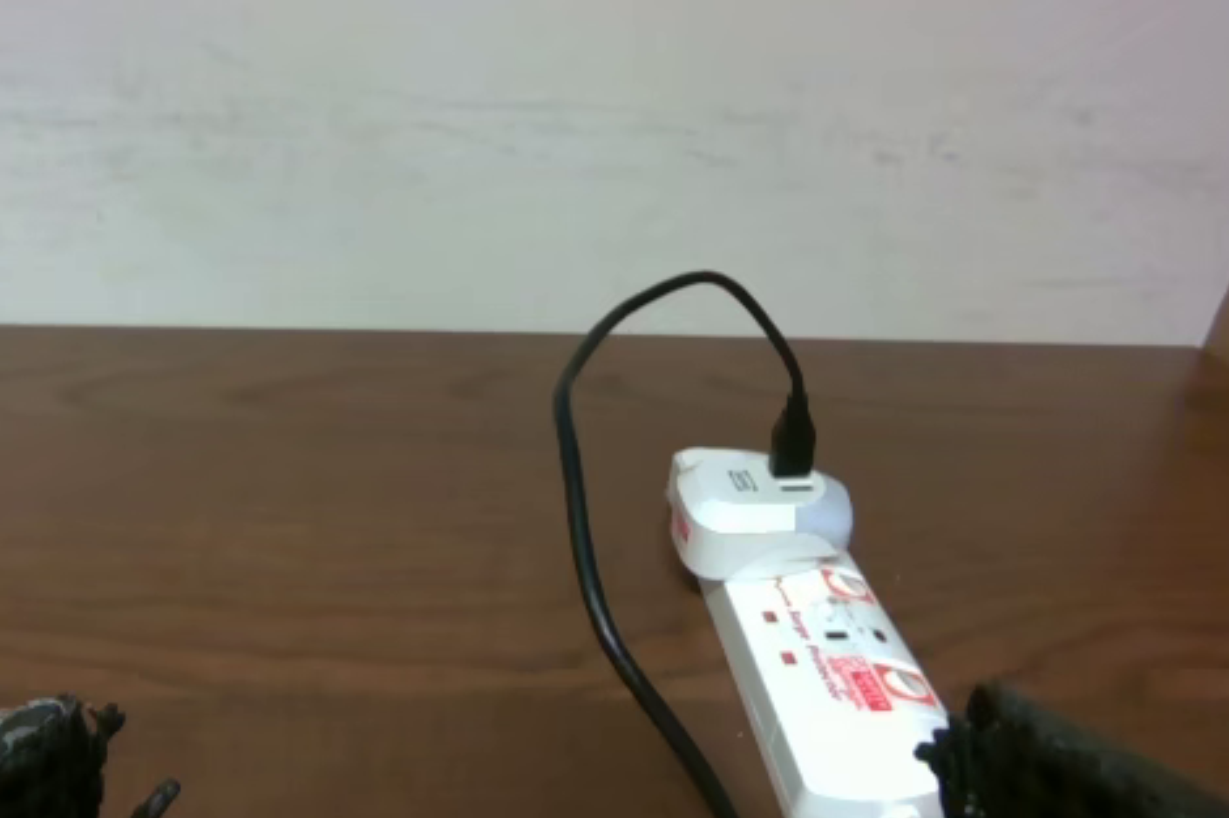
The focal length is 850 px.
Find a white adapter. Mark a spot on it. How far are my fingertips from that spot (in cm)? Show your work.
Where the fingertips would meet: at (505, 777), depth ≈ 9.5 cm
White adapter: at (838, 693), depth ≈ 28.7 cm
Forward = object depth - fingertip depth = 28.7 - 9.5 = 19.2 cm
Right of the fingertips ≈ 11.2 cm
Down from the fingertips ≈ 4.2 cm
Distance = √(forward² + right² + down²) = √(19.2² + 11.2² + 4.2²) = 22.6 cm
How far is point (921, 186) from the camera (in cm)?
57.4
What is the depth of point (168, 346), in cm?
57.6
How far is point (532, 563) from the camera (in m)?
0.382
